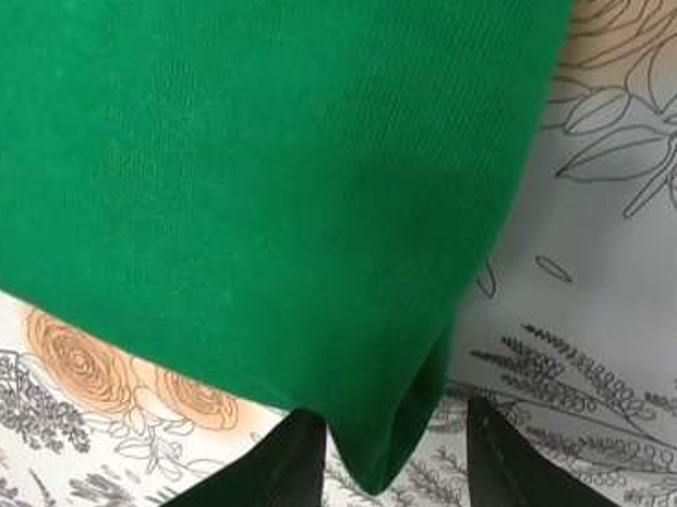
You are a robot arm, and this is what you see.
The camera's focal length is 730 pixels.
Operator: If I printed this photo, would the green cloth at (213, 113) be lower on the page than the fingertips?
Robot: No
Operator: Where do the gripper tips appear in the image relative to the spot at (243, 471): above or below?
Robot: Above
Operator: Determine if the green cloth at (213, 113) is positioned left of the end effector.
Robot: Yes
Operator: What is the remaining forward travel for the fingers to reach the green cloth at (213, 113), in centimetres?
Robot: 1.0
